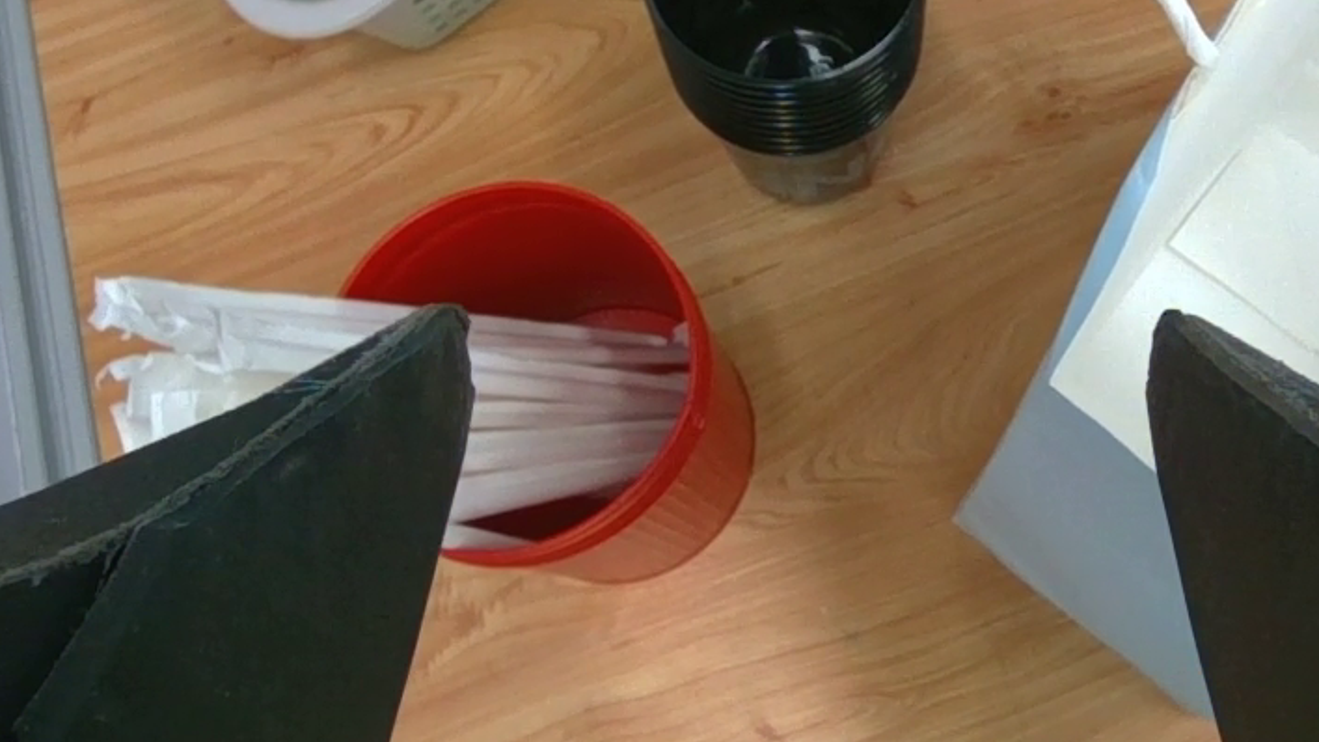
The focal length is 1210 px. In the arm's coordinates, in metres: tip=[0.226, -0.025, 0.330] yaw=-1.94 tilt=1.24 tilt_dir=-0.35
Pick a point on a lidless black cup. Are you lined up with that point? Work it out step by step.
Lidless black cup: pixel (785, 8)
Going straight down, the gripper lands at: (864, 553)
Gap right in the image ≈ -0.026 m
Gap up in the image ≈ 0.187 m
Image right, in the arm's axes = (cos(yaw), sin(yaw)) = (cos(-1.94), sin(-1.94)) = (-0.361, -0.933)
Image up, in the arm's axes = (-sin(yaw), cos(yaw)) = (0.933, -0.361)
Move = gap right × image right + gap up × image up = -0.026 × (-0.361, -0.933) + 0.187 × (0.933, -0.361) = (0.184, -0.043) m
New position = tip + move = (0.226, -0.025) + (0.184, -0.043) = (0.410, -0.068) m
Distance to move = √(0.184² + (-0.043)²) = 0.189 m
Lined up (within 0.02 m)? 0.189 ≥ 0.02, so no
